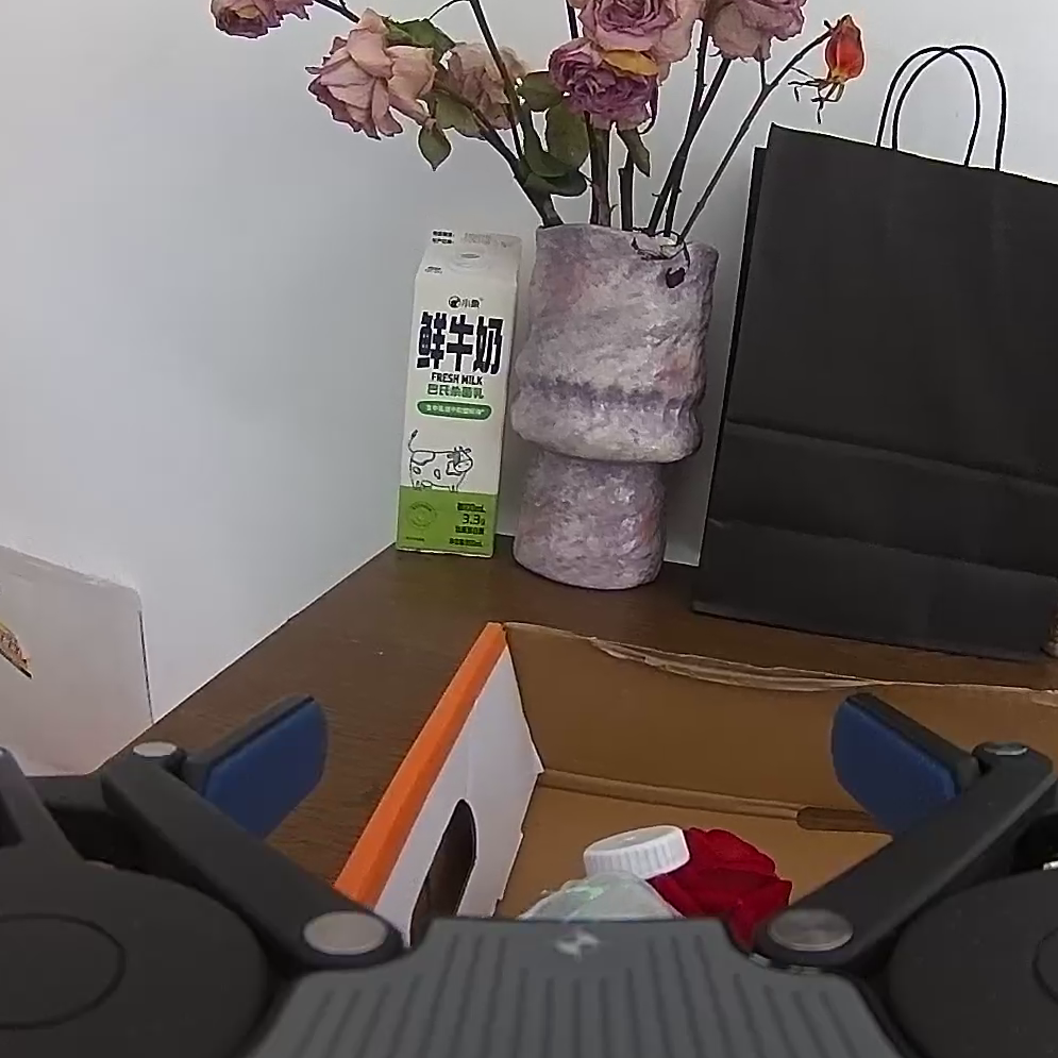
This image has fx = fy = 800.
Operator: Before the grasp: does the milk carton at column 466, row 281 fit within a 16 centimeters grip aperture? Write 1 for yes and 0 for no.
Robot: 1
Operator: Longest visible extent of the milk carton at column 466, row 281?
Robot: Looks like 23.3 centimeters.
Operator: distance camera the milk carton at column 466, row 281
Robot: I'd estimate 53.1 centimeters.
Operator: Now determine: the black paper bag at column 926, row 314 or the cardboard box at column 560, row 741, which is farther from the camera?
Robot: Farther: the black paper bag
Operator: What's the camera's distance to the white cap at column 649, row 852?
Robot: Maybe 19.9 centimeters.
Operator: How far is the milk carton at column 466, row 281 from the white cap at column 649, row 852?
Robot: Approximately 42.6 centimeters.
